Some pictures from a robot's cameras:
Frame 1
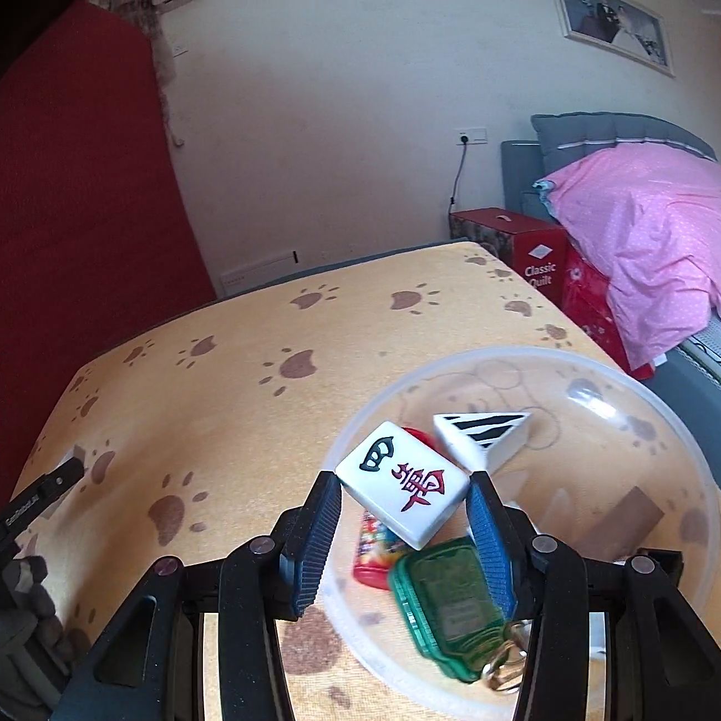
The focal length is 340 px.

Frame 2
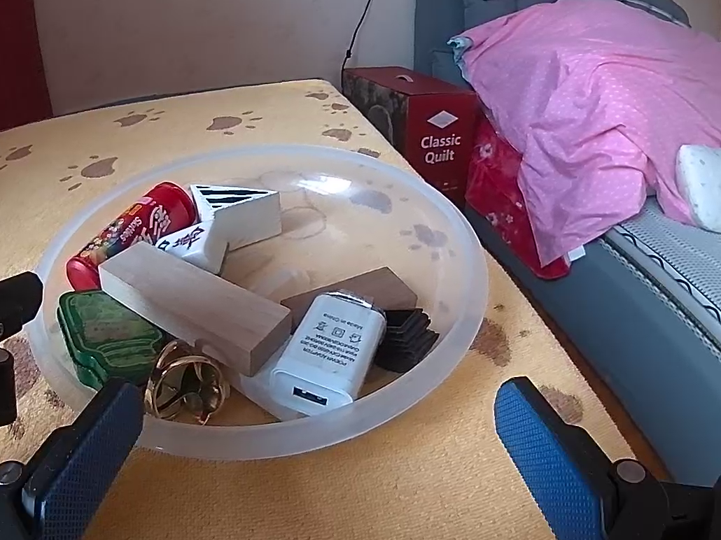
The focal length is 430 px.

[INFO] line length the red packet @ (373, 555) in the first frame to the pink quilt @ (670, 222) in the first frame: 45 inches
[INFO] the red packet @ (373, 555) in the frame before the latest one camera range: 6 inches
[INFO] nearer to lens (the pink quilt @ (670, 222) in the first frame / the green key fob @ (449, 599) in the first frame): The green key fob
